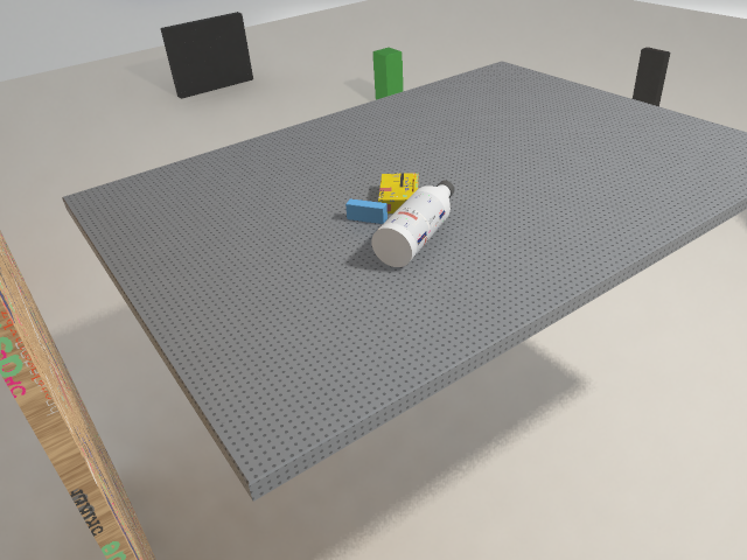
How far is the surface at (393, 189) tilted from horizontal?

0°

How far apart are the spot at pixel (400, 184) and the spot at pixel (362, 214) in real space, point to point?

98 mm

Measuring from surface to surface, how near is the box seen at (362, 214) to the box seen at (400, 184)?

11 mm

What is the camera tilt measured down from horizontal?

36°

